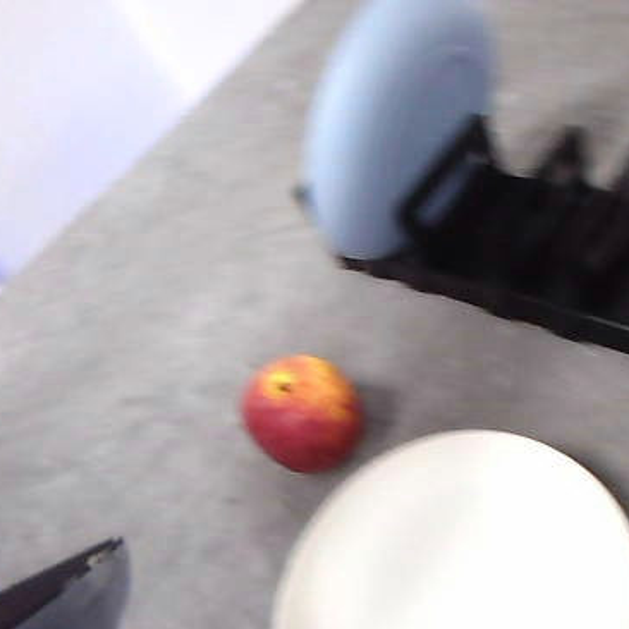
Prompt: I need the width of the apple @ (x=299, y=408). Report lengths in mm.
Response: about 80 mm

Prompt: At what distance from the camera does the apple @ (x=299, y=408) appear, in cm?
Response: about 48 cm

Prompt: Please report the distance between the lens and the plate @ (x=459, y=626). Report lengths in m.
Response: about 0.41 m

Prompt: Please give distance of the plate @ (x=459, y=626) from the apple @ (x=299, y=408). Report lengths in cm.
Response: about 16 cm

